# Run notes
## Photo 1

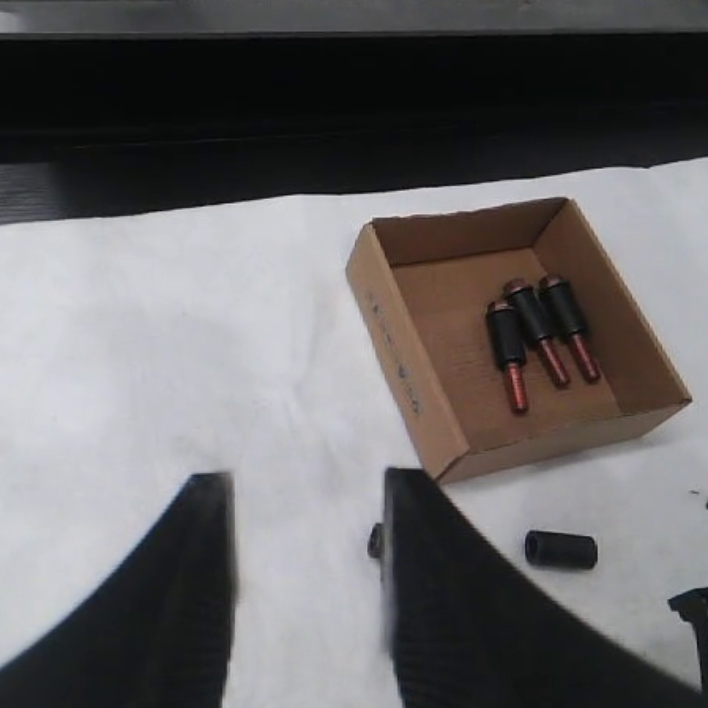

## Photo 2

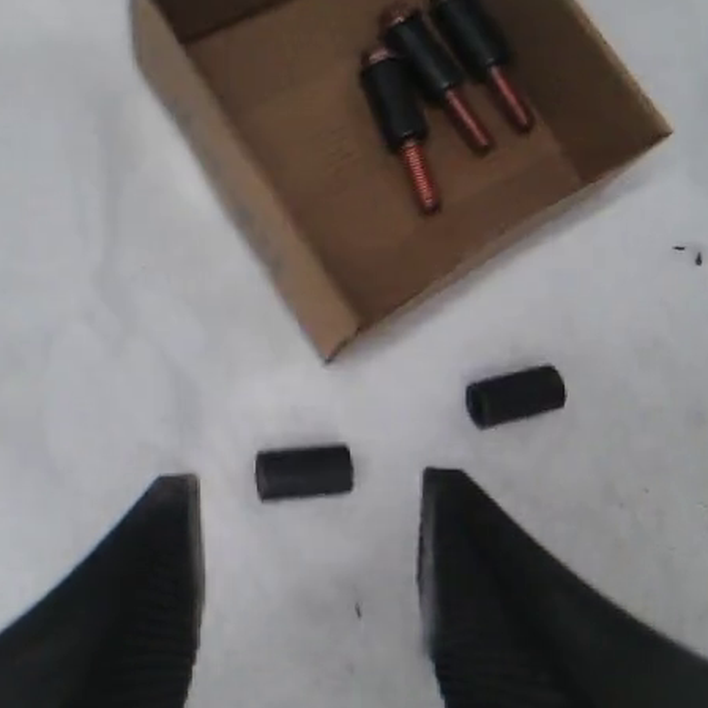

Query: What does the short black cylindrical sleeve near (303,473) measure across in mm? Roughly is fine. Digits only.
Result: 17
